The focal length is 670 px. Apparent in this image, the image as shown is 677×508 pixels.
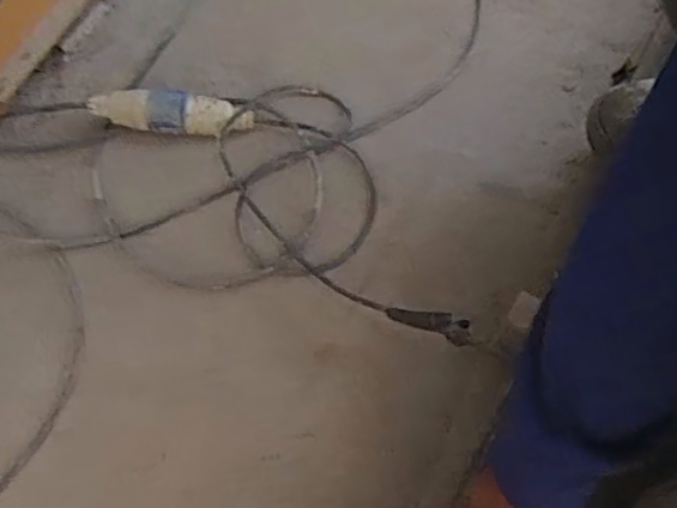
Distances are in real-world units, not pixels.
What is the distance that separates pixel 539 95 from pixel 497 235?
0.639 feet

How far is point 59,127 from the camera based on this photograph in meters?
0.78

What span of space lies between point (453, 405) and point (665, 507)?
25.9 centimetres

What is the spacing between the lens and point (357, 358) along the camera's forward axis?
0.71 metres

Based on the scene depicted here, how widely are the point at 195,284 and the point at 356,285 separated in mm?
174

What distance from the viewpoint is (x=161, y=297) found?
28.33 inches

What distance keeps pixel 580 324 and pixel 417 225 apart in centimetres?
42.4

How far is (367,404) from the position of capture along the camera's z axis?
696 millimetres

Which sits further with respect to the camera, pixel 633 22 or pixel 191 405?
pixel 633 22

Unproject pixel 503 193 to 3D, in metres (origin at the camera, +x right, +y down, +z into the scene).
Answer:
(0.189, -0.069, 0.763)

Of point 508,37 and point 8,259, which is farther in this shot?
point 508,37

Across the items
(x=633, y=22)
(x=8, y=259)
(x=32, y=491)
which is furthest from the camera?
(x=633, y=22)

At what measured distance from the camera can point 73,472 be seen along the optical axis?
66.9cm

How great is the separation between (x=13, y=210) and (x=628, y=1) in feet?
2.60

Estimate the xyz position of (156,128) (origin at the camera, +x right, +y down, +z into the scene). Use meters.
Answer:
(-0.213, -0.146, 0.781)

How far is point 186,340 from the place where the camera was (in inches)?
27.72

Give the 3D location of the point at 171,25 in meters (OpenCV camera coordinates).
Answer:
(-0.227, -0.311, 0.910)

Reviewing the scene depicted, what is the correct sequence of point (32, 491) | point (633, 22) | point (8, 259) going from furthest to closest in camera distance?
point (633, 22) > point (8, 259) > point (32, 491)

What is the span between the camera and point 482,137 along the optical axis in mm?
790

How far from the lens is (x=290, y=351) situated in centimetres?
70.8

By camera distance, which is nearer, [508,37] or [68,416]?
[68,416]

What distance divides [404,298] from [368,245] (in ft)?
0.25

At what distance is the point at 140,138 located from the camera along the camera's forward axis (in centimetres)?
78.7
